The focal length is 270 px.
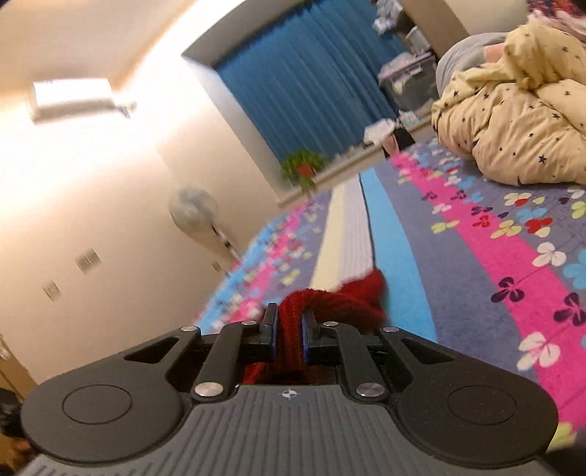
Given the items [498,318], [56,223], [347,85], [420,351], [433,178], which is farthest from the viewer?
[347,85]

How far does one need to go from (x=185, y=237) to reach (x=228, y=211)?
46.2cm

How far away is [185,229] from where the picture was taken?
231.4cm

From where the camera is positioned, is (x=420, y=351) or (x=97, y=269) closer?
(x=420, y=351)

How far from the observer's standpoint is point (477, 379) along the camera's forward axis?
52 millimetres

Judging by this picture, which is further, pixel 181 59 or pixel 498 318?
pixel 181 59

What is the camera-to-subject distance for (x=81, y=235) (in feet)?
4.699

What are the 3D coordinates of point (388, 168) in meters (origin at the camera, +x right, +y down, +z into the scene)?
(0.542, -0.427, 1.420)

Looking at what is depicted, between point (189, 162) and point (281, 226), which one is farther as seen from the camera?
point (189, 162)

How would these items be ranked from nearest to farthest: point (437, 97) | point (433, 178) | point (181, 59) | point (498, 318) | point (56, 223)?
1. point (498, 318)
2. point (433, 178)
3. point (56, 223)
4. point (437, 97)
5. point (181, 59)

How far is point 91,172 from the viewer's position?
1.655 m

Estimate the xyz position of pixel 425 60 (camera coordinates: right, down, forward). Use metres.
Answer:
(1.072, -1.468, 1.611)

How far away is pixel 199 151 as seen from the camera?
232.2 centimetres

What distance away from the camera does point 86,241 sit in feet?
4.795

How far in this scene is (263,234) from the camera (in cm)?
178.7

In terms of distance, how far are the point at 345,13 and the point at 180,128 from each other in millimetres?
2048

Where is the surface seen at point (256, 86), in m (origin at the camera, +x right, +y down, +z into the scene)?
(-0.360, -1.686, 2.547)

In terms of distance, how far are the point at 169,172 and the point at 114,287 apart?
1.346 m

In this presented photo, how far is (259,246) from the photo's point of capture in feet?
5.084

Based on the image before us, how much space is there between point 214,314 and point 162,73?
7.806ft

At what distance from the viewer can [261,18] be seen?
211.2 cm

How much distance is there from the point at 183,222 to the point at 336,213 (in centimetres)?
152.0

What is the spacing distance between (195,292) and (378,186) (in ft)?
5.426
